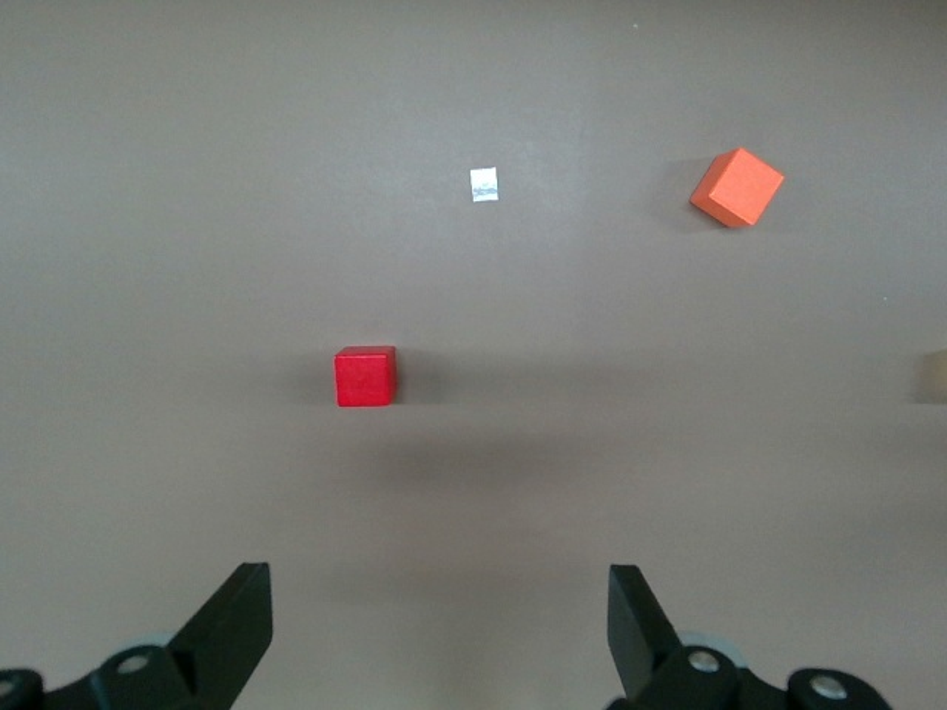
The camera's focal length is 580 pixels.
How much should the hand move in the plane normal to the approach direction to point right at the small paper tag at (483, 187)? The alignment correction needed for the small paper tag at (483, 187) in the tool frame is 1.4 centimeters to the right and 19.3 centimeters up.
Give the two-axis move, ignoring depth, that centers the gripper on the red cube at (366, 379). Translate 9.2 centimeters to the left and 1.4 centimeters up.
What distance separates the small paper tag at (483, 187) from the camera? About 54.1 centimeters.
